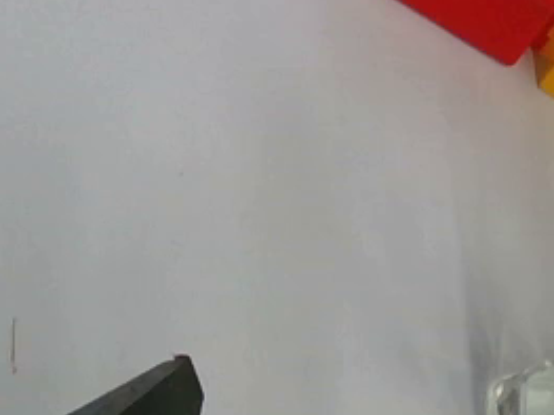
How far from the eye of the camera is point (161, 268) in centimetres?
42.0

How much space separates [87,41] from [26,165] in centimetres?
7.5

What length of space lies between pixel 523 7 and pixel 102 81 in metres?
0.225

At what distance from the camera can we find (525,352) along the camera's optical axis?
427 millimetres

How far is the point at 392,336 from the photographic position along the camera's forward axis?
1.382ft

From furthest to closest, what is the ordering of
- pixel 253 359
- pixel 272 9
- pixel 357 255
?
1. pixel 272 9
2. pixel 357 255
3. pixel 253 359

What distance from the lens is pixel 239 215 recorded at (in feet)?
1.426

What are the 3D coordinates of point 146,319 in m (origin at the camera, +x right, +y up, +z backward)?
(-0.061, -0.054, -0.410)

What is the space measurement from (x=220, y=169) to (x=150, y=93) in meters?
0.053

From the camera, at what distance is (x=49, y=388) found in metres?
0.393

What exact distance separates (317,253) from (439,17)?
0.163m

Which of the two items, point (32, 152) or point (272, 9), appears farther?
point (272, 9)

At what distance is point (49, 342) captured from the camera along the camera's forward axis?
400 millimetres

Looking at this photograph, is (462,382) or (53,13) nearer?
(462,382)

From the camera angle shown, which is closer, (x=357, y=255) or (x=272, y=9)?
(x=357, y=255)

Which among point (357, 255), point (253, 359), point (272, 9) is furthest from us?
point (272, 9)

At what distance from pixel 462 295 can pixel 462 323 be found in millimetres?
15

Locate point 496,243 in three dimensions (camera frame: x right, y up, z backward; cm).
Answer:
(12.2, -2.0, -44.8)

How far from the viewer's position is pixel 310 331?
1.369 ft

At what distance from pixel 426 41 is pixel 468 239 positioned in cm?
12.4

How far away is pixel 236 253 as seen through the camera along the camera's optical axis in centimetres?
42.7

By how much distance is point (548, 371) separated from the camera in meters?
0.364

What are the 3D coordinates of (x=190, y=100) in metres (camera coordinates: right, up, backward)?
(-0.043, 0.055, -0.454)
